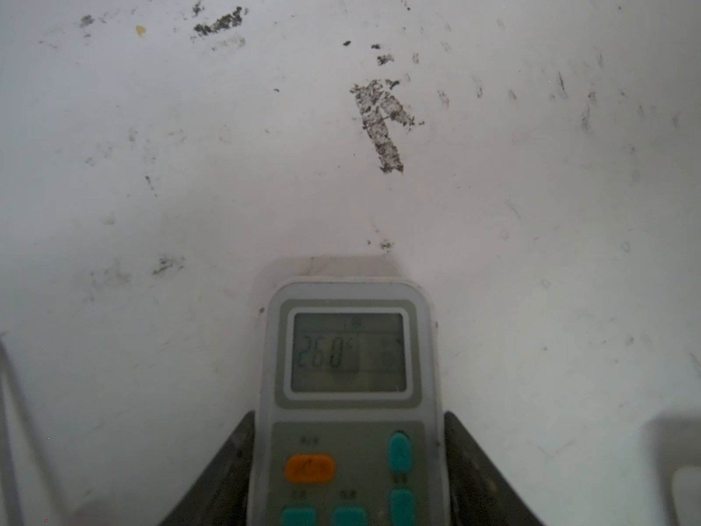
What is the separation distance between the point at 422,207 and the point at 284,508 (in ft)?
0.336

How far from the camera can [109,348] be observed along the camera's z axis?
0.104m

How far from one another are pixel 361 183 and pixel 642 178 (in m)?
0.124

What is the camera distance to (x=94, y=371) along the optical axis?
102 millimetres

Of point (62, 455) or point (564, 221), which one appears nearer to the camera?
point (62, 455)

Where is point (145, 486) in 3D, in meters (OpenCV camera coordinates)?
(-0.065, 0.066, 0.095)

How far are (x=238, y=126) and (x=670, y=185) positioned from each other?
0.191 m

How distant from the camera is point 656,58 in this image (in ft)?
0.486

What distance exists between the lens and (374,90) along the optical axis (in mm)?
136

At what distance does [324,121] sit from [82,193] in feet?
0.336

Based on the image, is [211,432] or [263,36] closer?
[211,432]

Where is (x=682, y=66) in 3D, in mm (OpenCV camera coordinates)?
(168, -93, 147)

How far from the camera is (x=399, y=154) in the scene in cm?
12.8

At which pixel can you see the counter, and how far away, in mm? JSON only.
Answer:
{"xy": [158, 205], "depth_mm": 118}

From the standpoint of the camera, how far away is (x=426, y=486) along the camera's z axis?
7.5 centimetres

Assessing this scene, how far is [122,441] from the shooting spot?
0.098 meters

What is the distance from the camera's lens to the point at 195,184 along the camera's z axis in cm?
12.1

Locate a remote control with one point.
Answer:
[346,351]
